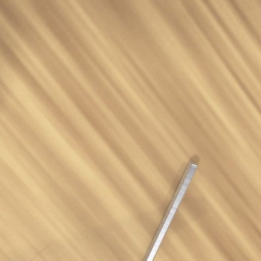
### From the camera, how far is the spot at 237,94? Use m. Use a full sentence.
The camera sees the spot at 237,94 at a depth of 0.097 m.

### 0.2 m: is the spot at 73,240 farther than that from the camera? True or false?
false

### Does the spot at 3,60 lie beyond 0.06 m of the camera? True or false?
true

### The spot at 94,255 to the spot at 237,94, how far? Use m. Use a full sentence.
distance from the spot at 94,255 to the spot at 237,94 is roughly 0.073 m

